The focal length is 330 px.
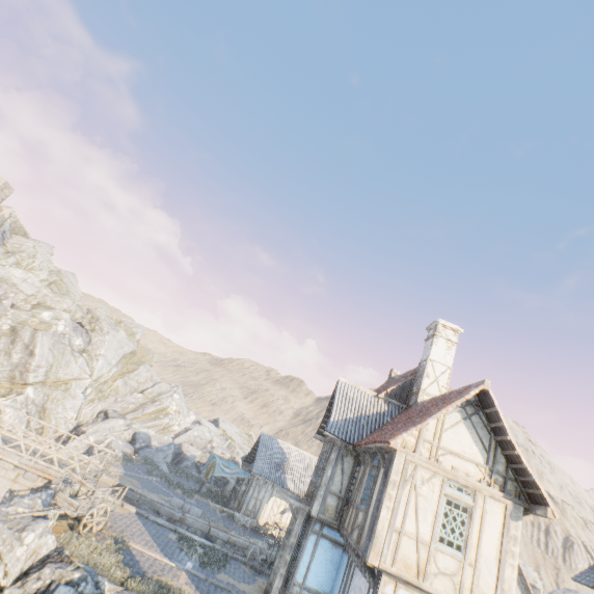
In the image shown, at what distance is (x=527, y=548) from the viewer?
62120 millimetres

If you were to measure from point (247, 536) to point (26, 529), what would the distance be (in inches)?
615

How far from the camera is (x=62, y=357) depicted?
35.8 m

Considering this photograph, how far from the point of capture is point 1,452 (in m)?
17.9

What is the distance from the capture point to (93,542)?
12.9 m

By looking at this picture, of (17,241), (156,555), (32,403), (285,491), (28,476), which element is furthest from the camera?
(17,241)

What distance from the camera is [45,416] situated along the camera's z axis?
3317 cm

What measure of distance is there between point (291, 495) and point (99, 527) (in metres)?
8.15

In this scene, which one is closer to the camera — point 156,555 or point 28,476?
point 156,555

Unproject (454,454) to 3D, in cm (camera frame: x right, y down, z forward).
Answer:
(506, 503, 1048)

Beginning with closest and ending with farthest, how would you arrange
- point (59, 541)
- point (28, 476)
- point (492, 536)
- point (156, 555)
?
1. point (492, 536)
2. point (59, 541)
3. point (156, 555)
4. point (28, 476)

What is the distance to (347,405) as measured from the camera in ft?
53.3

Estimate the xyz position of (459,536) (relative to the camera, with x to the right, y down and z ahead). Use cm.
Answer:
(473, 692, 952)

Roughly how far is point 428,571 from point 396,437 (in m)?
3.51

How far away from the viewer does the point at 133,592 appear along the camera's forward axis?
35.9 ft

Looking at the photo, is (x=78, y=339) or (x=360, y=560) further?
(x=78, y=339)

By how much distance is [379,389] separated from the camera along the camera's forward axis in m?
20.6

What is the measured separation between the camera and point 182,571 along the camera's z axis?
555 inches

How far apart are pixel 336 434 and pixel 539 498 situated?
7213mm

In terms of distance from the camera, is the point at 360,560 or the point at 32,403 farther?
the point at 32,403

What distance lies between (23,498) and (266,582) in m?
11.6

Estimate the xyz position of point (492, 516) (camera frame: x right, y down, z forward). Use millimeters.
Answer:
(5857, 6544, 9749)

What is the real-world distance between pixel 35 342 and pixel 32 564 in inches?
1161
